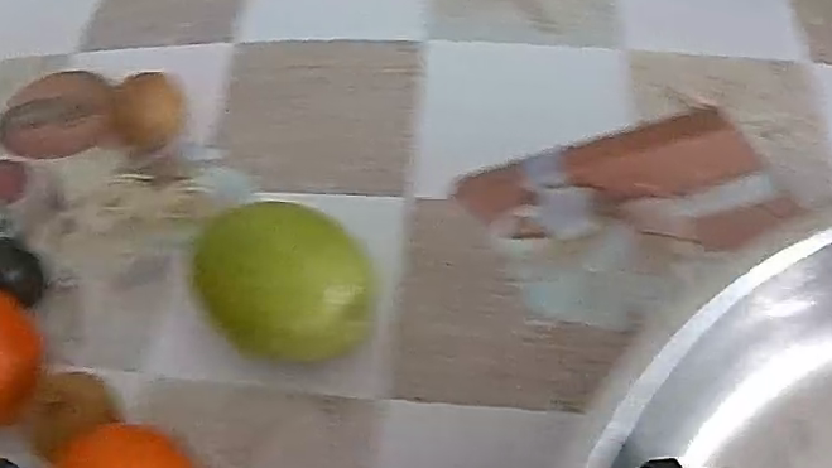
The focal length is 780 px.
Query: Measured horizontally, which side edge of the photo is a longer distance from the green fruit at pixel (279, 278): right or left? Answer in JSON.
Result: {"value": "right"}
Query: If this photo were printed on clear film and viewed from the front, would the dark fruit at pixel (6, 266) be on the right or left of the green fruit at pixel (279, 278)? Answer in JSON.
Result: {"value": "left"}
